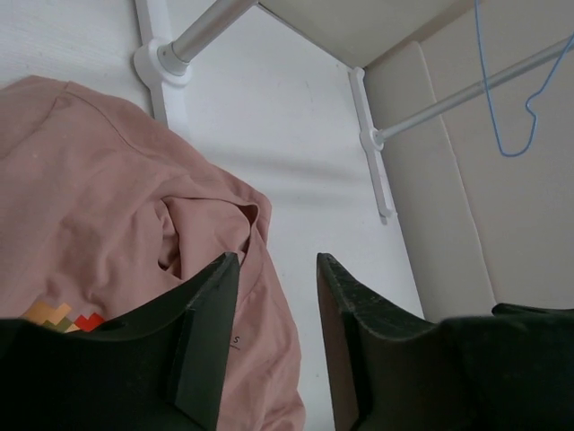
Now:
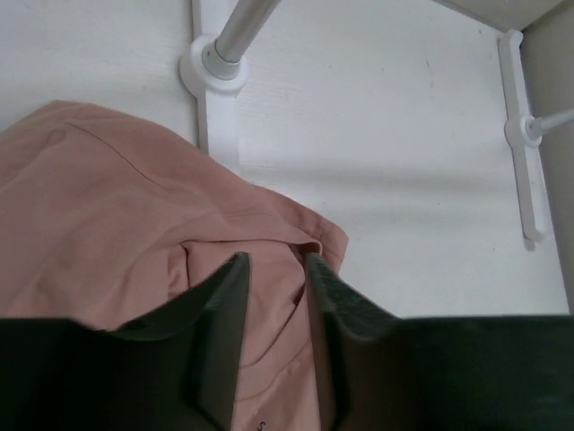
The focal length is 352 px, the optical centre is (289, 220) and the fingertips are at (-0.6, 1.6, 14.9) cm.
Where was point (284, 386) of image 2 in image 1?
[247, 311]
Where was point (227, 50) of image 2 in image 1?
[182, 52]
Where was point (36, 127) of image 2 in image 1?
[36, 94]
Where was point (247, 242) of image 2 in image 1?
[210, 200]
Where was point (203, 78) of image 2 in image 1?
[160, 72]
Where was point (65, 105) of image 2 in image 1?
[46, 79]
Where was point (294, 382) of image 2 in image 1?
[255, 307]
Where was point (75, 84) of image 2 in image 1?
[46, 63]
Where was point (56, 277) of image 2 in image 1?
[78, 215]
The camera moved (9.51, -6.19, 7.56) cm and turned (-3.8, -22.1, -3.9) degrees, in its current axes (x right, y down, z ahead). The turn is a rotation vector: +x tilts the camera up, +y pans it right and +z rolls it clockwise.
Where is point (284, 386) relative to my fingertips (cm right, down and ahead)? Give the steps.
In image 1: (247, 311)
Lens distortion: small
Corrected for the turn = (247, 311) rotated by (3.8, 22.1, 3.9) degrees = (379, 290)
Disparity in y = 290 - 386 = -96 px
Pixels from centre = 290 - 220 = 70 px
Depth = (focal length * move down - pixels from centre * move ahead) / disparity = (352 * (-6.19) - 70 * 7.56) / (-96) = (-2178.88 - 529.2) / (-96) = -2708.08 / (-96) = 28.2 cm
Right of the camera = (x - centre x) * depth / focal length = (284 - 289) * 28.2 / 352 = -0.4 cm
Down from the camera = (y - centre y) * depth / focal length = (386 - 220) * 28.2 / 352 = 13.3 cm
Offset = (right, down, depth) - fingertips = (-0.4, 13.3, 28.2) - (-0.6, 1.6, 14.9) = (0.2, 11.7, 13.3) cm
Between the fingers? no
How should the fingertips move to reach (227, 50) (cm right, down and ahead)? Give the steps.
In image 1: (182, 52)
Lens distortion: small
Corrected for the turn = (182, 52) rotated by (3.8, 22.1, 3.9) degrees = (332, 26)
Disparity in x = 332 - 227 = 105 px
Pixels from centre = 332 - 289 = 43 px
Depth = (focal length * move right - pixels from centre * move ahead) / disparity = (352 * 9.51 - 43 * 7.56) / 105 = (3347.52 - 325.08) / 105 = 3022.44 / 105 = 28.8 cm
Right of the camera = (x - centre x) * depth / focal length = (227 - 289) * 28.8 / 352 = -5.1 cm
Down from the camera = (y - centre y) * depth / focal length = (50 - 220) * 28.8 / 352 = -13.9 cm
Offset = (right, down, depth) - fingertips = (-5.1, -13.9, 28.8) - (-0.6, 1.6, 14.9) = (-4.5, -15.5, 13.9) cm
Between the fingers? no
